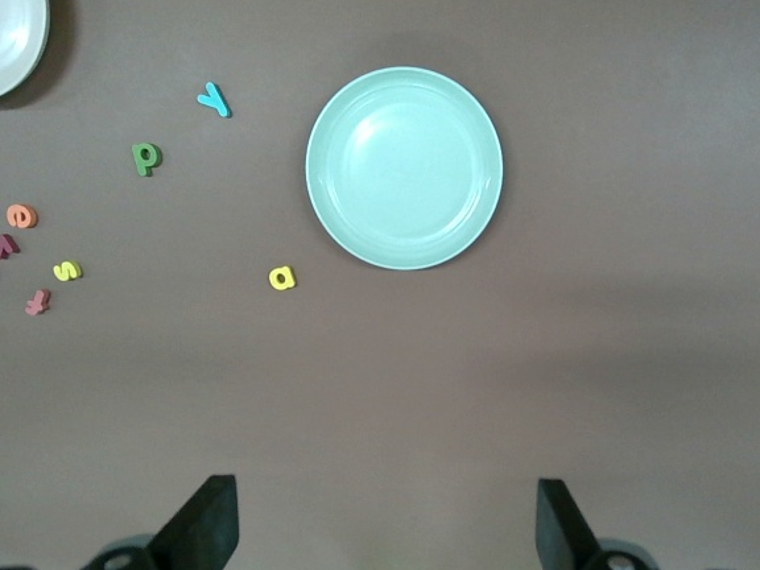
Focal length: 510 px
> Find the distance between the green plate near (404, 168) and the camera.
~53.2 centimeters
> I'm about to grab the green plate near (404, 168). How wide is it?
~19.9 centimeters
